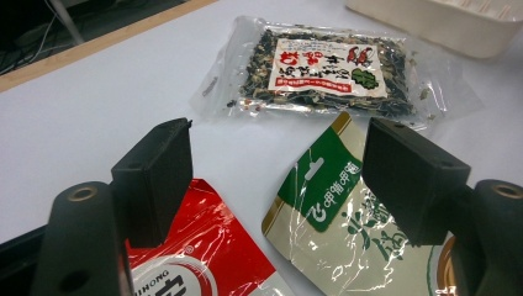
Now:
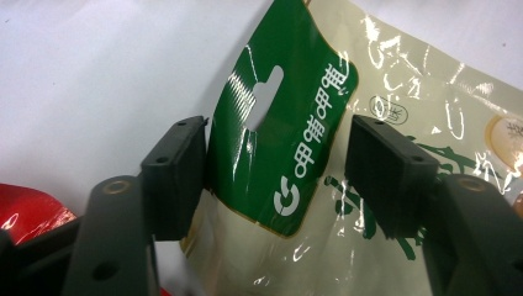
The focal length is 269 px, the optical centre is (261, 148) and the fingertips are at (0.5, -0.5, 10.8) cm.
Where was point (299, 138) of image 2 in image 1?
[327, 188]
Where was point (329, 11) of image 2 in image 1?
[352, 141]
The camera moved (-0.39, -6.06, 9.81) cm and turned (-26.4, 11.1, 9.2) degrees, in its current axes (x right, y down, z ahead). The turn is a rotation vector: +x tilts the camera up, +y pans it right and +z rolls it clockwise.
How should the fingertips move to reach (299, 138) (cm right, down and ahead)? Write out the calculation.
In image 1: (327, 188)
Lens distortion: small
With the camera's turn undone = (327, 188) rotated by (26.4, -11.1, -9.2) degrees = (270, 54)
Shift in y = 54 - 138 = -84 px
Pixels from centre = 54 - 148 = -94 px
Depth = (focal length * move down - pixels from centre * move ahead) / shift = (269 * (-6.06) - (-94) * 9.81) / (-84) = (-1630.14 - (-922.14)) / (-84) = -708 / (-84) = 8.4 cm
Right of the camera = (x - centre x) * depth / focal length = (299 - 261) * 8.4 / 269 = 1.2 cm
Down from the camera = (y - centre y) * depth / focal length = (138 - 148) * 8.4 / 269 = -0.3 cm
From the fingertips = (right, down, depth) - fingertips = (1.2, -0.3, 8.4) - (0.5, -0.5, 10.8) = (0.7, 0.2, -2.4) cm
Is that point where the fingertips would close? yes
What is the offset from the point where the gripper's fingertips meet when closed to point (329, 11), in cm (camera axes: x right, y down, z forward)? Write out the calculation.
In image 1: (352, 141)
Lens distortion: small
With the camera's turn undone = (352, 141) rotated by (26.4, -11.1, -9.2) degrees = (291, -3)
Shift in x = 291 - 329 = -38 px
Pixels from centre = 291 - 261 = 30 px
Depth = (focal length * move right - pixels from centre * move ahead) / shift = (269 * (-0.39) - 30 * 9.81) / (-38) = (-104.91 - 294.3) / (-38) = -399.21 / (-38) = 10.5 cm
Right of the camera = (x - centre x) * depth / focal length = (329 - 261) * 10.5 / 269 = 2.7 cm
Down from the camera = (y - centre y) * depth / focal length = (11 - 148) * 10.5 / 269 = -5.3 cm
From the fingertips = (right, down, depth) - fingertips = (2.7, -5.3, 10.5) - (0.5, -0.5, 10.8) = (2.2, -4.8, -0.3) cm
Is that point where the fingertips would close? no
